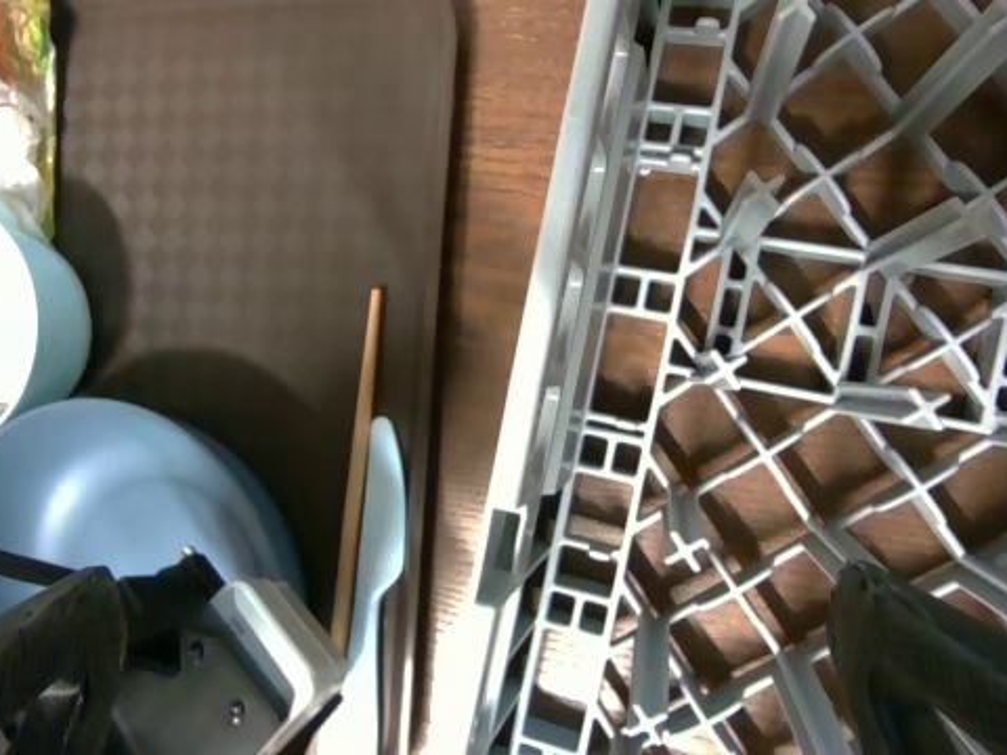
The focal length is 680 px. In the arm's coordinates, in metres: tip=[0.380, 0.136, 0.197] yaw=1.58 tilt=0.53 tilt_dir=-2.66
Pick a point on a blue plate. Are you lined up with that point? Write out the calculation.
Blue plate: at (95, 485)
Where the gripper would land: (602, 476)
Gap right in the picture ≈ -0.254 m
Gap up in the picture ≈ -0.014 m
Picture right, in the arm's axes = (cos(yaw), sin(yaw)) = (cos(1.58), sin(1.58)) = (-0.009, 1.000)
Picture up, in the arm's axes = (-sin(yaw), cos(yaw)) = (-1.000, -0.009)
Move = gap right × picture right + gap up × picture up = -0.254 × (-0.009, 1.000) + (-0.014) × (-1.000, -0.009) = (0.016, -0.254) m
Target = tip + move = (0.380, 0.136) + (0.016, -0.254) = (0.396, -0.118) m
Length of the move = √(0.016² + (-0.254)²) = 0.255 m
Lined up (within 0.02 m)? 0.255 ≥ 0.02, so no
